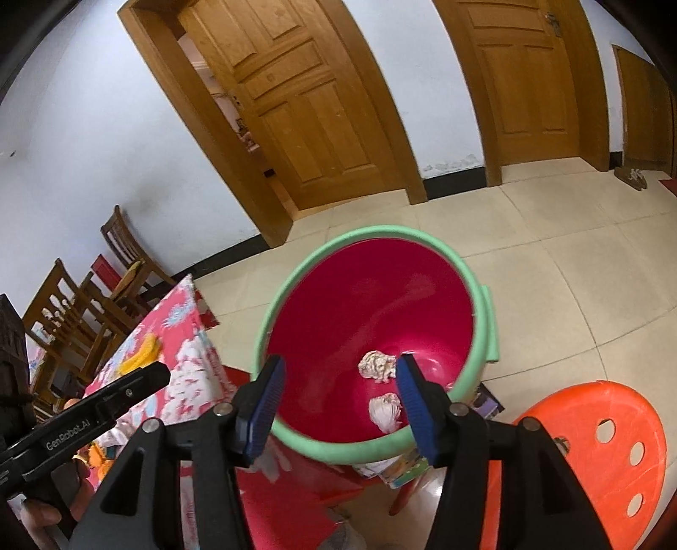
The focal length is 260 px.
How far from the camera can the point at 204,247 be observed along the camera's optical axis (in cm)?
165.0

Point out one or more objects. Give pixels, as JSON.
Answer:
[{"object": "orange plastic stool", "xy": [593, 444]}]

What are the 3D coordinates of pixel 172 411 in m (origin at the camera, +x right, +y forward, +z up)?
(-0.197, 0.239, -0.139)

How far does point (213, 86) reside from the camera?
1.094 metres

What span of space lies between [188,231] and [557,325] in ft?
6.630

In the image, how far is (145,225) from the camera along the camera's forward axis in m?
1.479

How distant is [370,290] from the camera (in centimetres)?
35.8

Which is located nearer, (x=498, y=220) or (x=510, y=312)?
(x=510, y=312)

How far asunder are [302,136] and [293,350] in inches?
56.26

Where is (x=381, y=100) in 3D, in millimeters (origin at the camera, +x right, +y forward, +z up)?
(187, 889, 840)

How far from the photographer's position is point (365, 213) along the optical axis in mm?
1402

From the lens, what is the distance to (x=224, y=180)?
1.244 meters

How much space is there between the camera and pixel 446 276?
0.260m

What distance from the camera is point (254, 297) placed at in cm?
134.1

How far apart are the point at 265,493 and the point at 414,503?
1.741 feet

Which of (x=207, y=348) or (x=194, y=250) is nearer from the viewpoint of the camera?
(x=207, y=348)

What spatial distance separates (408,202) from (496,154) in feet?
1.847

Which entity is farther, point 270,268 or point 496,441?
point 270,268
